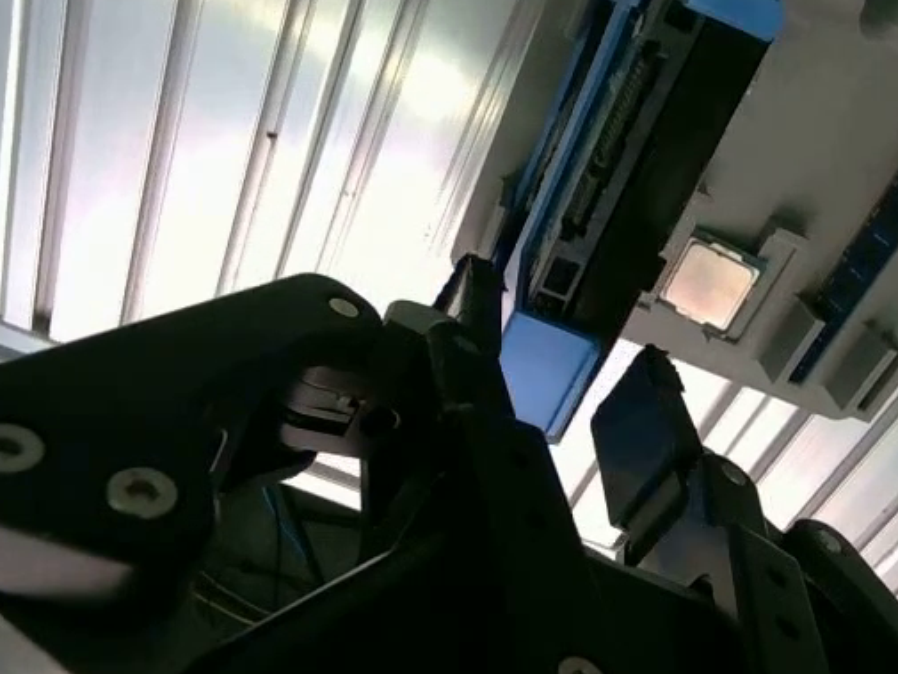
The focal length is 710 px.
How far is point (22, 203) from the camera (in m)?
0.312
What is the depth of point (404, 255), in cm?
31.8
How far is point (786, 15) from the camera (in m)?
0.258
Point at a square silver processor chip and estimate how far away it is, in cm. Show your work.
Location: (712, 283)
Opposite edges: (690, 319), (729, 249)
Size in the image = sqrt((729 - 690)^2 + (319 - 249)^2) = 80 px
Actual size ≈ 3.4 cm
Distance = focal length * actual size / size in the image = 710 * 3.4 / 80 = 30.2 cm
